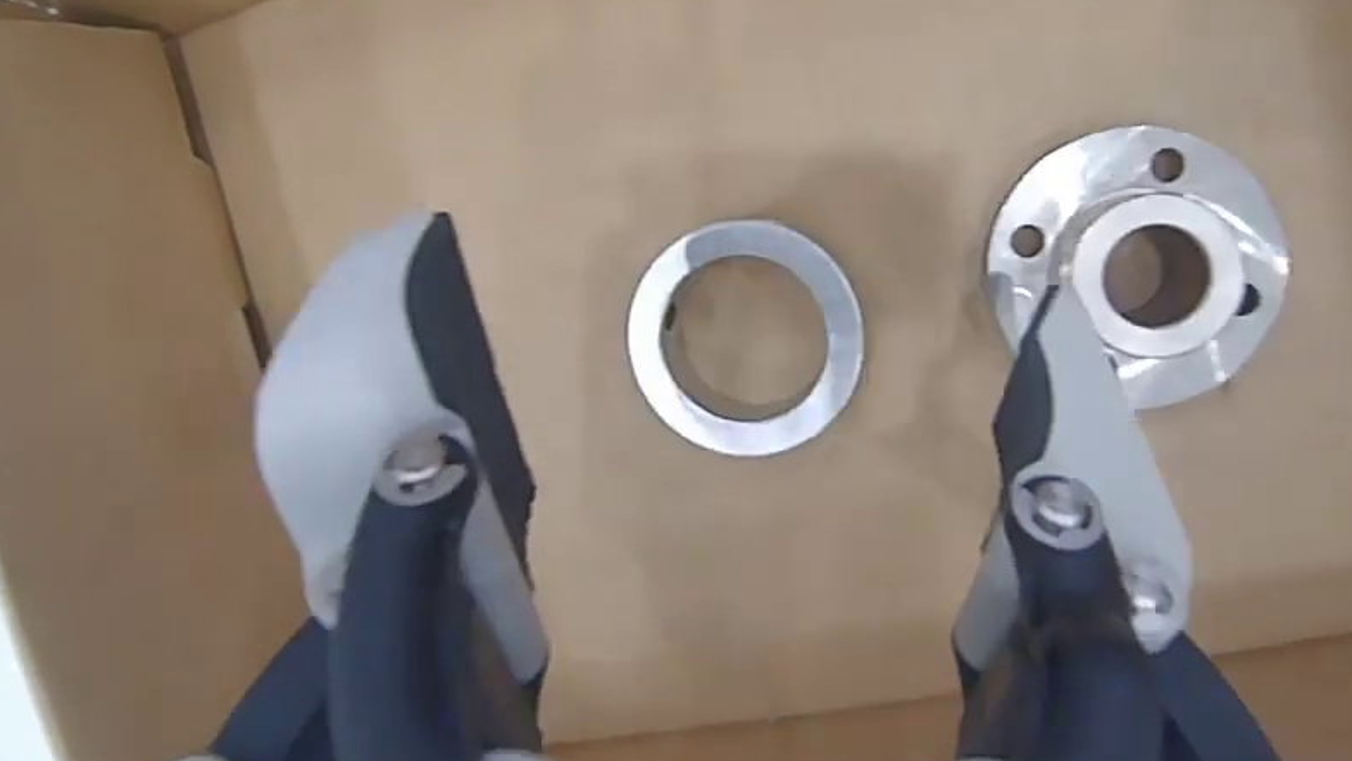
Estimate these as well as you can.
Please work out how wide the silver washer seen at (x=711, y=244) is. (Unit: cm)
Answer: Around 4.9 centimeters, I'd say.
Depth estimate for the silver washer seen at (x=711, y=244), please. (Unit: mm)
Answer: Maybe 170 millimeters.
